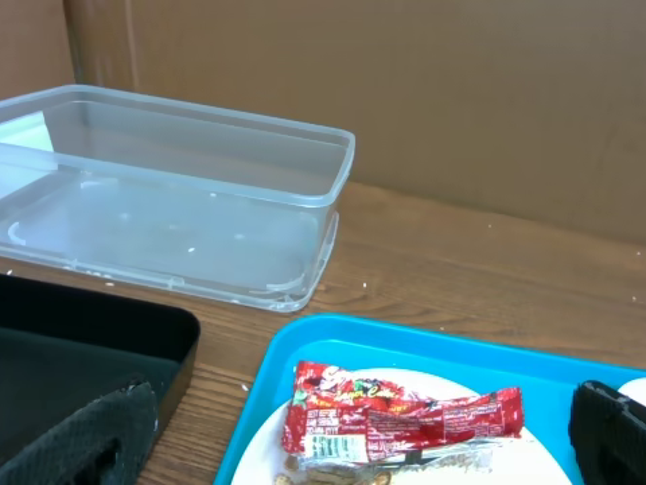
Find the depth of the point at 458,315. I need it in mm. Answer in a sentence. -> Along the camera's viewing axis, the point at 458,315 is 382 mm out.
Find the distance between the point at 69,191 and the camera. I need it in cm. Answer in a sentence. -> The camera is separated from the point at 69,191 by 37.1 cm.
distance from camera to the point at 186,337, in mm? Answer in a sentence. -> The point at 186,337 lies at roughly 297 mm from the camera.
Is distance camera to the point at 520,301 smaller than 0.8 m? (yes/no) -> Yes
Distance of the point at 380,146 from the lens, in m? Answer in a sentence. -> The camera sees the point at 380,146 at a depth of 0.590 m.
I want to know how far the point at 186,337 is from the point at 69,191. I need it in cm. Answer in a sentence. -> A straight line from the point at 186,337 to the point at 69,191 would be 17.1 cm long.
